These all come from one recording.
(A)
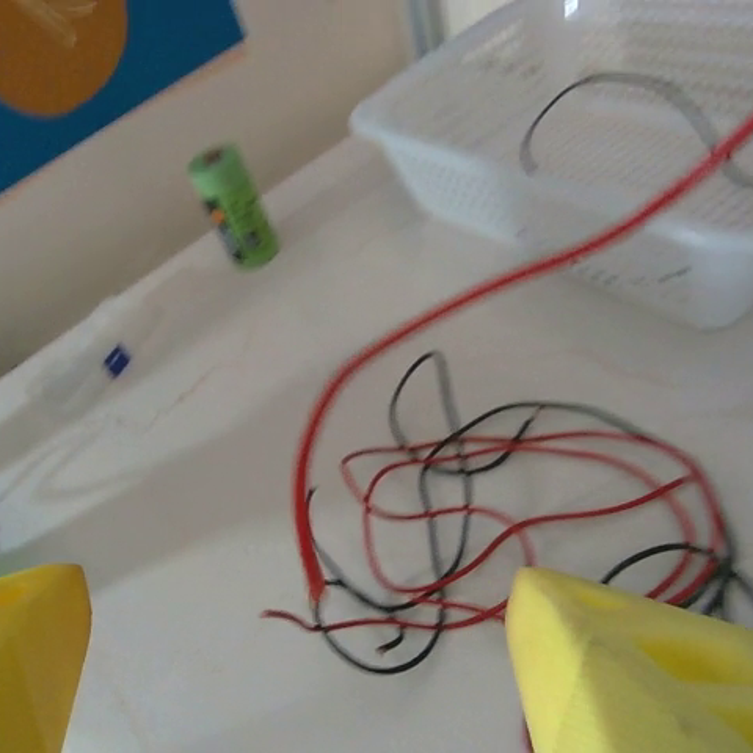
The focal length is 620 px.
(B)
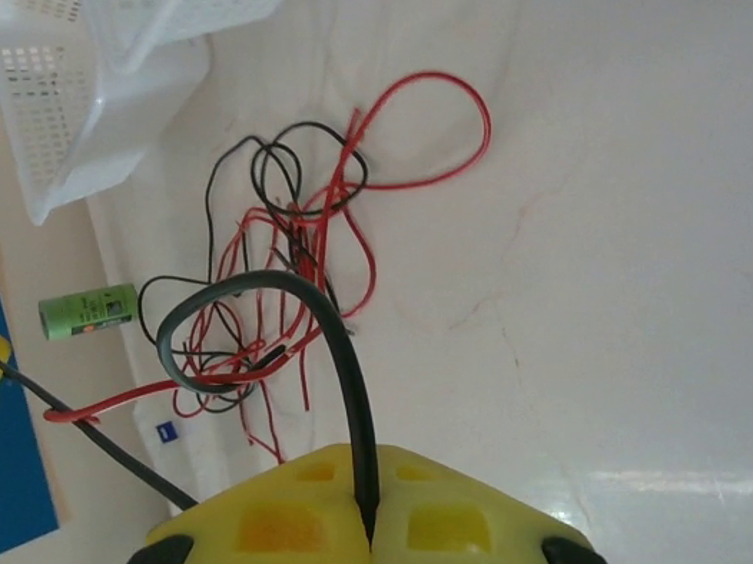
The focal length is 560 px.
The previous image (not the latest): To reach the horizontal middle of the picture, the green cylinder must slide right.
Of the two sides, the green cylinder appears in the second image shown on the left.
